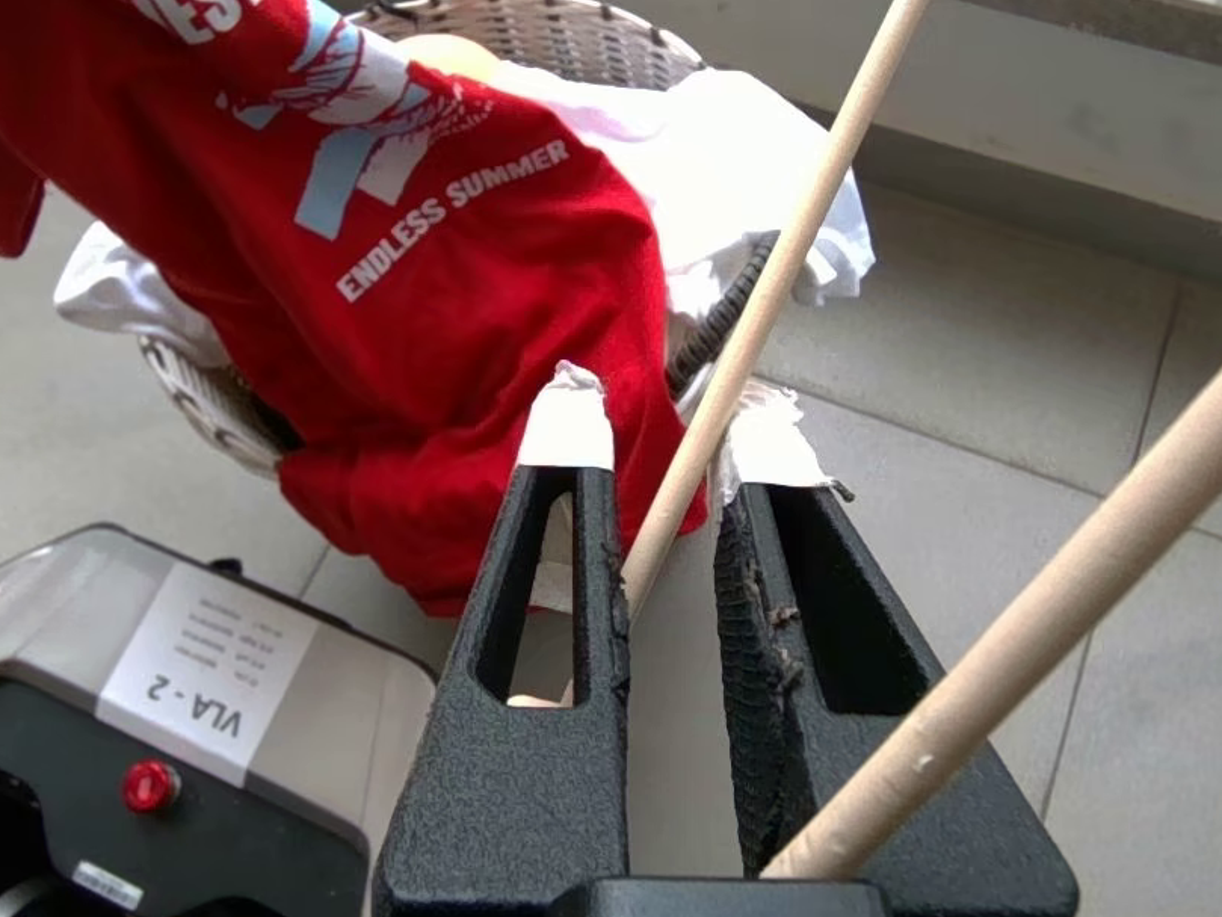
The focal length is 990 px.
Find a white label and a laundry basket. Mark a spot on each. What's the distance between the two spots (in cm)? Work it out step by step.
White label: pixel (219, 642), depth: about 55.7 cm
Laundry basket: pixel (549, 30), depth: about 61.0 cm
Difference across the image: about 41.4 cm
Depth difference = 61.0 - 55.7 = 5.3 cm
Distance = sqrt(difference across the image^2 + depth difference^2) = sqrt(41.4^2 + 5.3^2) = 41.7 cm
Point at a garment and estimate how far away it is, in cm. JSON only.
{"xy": [373, 212], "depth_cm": 43.8}
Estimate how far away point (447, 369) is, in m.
0.472
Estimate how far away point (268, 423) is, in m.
0.555
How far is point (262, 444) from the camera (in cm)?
52.8
